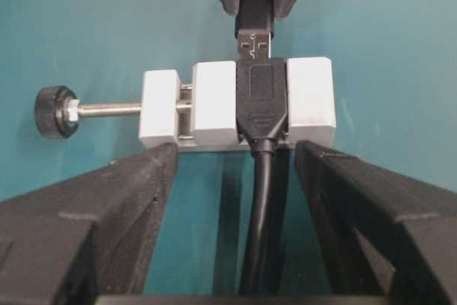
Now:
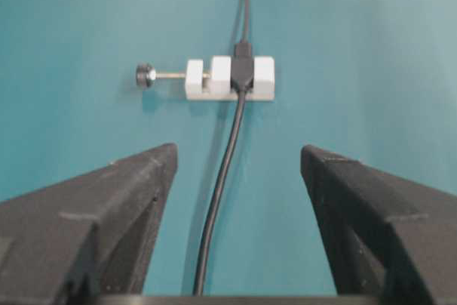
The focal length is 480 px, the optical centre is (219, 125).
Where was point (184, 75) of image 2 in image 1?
[138, 108]
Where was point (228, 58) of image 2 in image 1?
[231, 67]
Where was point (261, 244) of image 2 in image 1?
out of view
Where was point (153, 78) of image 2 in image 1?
[72, 117]
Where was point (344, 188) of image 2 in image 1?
on the gripper
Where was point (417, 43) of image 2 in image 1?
out of view
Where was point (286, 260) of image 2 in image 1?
out of view
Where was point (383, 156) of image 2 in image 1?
out of view
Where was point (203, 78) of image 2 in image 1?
[180, 115]
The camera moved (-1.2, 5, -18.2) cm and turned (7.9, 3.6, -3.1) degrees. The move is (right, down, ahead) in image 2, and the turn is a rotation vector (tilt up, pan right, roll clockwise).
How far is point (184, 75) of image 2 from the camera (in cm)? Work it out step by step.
In image 1: (138, 108)
Lens distortion: small
With the camera's turn undone = (138, 108) rotated by (-7.9, -3.6, 3.1) degrees = (105, 169)
Disparity in y = 169 - 75 = 94 px
Pixels from centre = 169 - 125 = 44 px
Depth = (focal length * move down - pixels from centre * move ahead) / disparity = (480 * 5 - 44 * (-18.2)) / 94 = (2400 - (-800.8)) / 94 = 3200.8 / 94 = 34.1 cm
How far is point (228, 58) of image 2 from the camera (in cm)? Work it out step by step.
In image 1: (231, 67)
Lens distortion: small
With the camera's turn undone = (231, 67) rotated by (-7.9, -3.6, 3.1) degrees = (202, 133)
Disparity in y = 133 - 58 = 75 px
Pixels from centre = 133 - 125 = 8 px
Depth = (focal length * move down - pixels from centre * move ahead) / disparity = (480 * 5 - 8 * (-18.2)) / 75 = (2400 - (-145.6)) / 75 = 2545.6 / 75 = 33.9 cm
